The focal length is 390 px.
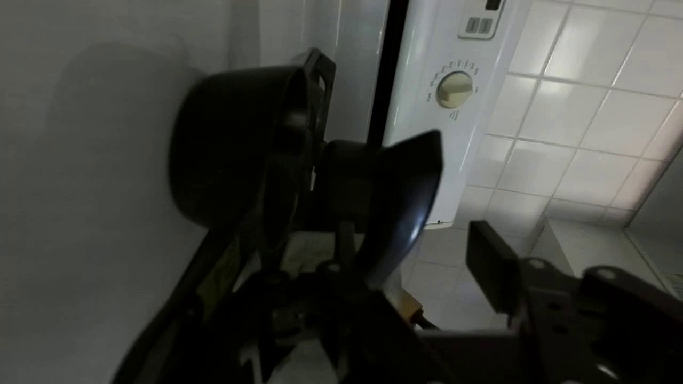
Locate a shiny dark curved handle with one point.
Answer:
(407, 198)

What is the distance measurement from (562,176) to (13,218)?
80.0 centimetres

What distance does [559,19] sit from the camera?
1.916 ft

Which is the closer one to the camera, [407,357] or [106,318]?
[407,357]

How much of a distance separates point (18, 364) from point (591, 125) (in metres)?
0.776

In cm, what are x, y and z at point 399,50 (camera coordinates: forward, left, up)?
(51.9, -7.3, 19.2)

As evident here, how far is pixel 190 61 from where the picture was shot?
15.0 cm

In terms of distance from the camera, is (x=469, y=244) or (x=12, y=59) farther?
(x=469, y=244)

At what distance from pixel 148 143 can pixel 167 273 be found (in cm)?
5.8

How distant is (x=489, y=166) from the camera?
0.738 meters

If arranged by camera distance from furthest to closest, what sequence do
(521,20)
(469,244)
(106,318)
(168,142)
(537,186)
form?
(537,186) > (521,20) > (469,244) > (168,142) > (106,318)

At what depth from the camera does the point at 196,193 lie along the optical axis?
0.147 metres

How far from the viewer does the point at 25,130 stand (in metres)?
0.079

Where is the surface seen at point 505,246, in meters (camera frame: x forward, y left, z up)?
(0.140, -0.057, -0.018)

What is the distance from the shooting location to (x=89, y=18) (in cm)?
9.2

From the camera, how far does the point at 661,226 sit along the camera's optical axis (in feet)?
2.387

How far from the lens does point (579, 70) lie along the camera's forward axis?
0.621 metres

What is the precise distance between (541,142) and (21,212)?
74.9 cm
